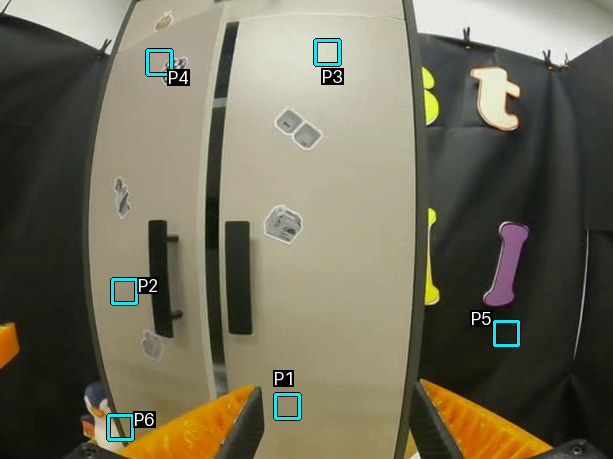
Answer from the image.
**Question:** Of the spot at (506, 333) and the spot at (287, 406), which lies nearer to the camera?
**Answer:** the spot at (287, 406)

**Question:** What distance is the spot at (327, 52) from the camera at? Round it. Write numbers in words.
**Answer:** thirty-nine centimetres

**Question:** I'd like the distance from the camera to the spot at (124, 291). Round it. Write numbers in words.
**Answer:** forty-three centimetres

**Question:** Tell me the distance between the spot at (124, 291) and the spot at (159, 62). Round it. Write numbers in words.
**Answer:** forty centimetres

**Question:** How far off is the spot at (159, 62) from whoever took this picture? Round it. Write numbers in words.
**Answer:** forty-three centimetres

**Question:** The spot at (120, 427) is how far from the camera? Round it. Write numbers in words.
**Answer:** forty-four centimetres

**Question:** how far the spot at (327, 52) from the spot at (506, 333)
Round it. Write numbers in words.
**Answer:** one hundred three centimetres

